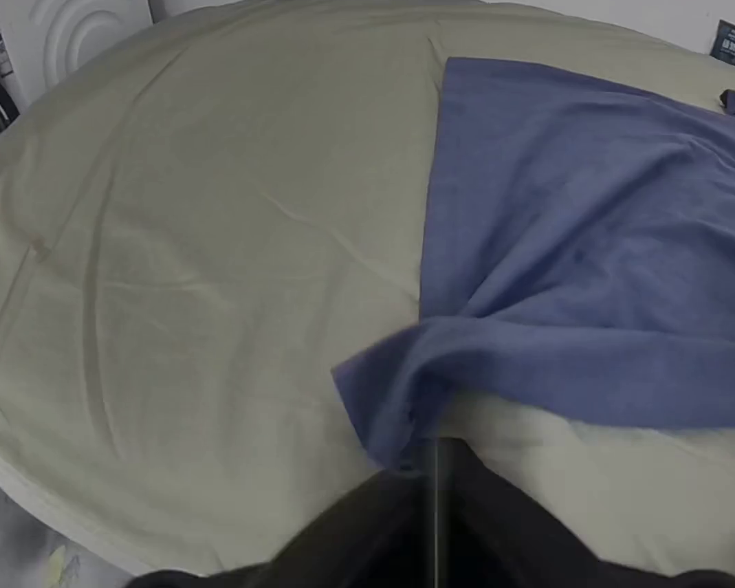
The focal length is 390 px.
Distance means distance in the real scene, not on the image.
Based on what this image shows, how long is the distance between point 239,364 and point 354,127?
244mm

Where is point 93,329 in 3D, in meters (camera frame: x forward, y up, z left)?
(0.221, -0.025, 0.182)

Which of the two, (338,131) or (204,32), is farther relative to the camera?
(204,32)

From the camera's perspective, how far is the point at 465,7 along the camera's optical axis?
70.2cm

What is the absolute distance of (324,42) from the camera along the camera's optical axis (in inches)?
20.85

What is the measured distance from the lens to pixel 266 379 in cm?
19.3

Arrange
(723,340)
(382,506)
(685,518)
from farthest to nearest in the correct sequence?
(723,340), (685,518), (382,506)

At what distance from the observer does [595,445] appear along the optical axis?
0.504ft

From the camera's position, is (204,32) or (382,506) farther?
(204,32)

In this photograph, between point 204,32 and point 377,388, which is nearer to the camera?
point 377,388

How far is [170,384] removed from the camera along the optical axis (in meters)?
0.194

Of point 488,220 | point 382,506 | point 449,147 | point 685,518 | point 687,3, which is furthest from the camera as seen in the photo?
point 687,3

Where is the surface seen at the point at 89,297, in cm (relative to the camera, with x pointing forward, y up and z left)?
(23.9, -0.5, 20.0)

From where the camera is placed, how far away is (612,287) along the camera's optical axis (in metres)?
0.199

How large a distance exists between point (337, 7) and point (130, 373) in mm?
864

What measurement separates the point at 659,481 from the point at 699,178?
0.963 ft

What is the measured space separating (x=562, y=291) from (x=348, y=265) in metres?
0.127

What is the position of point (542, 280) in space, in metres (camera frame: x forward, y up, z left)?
(0.212, 0.007, -0.102)

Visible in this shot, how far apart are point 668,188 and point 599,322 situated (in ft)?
0.575

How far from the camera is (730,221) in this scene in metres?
0.223

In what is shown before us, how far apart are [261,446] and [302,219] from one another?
15.6 centimetres

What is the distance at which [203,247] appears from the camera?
258 mm

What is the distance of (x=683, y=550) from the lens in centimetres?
11.2
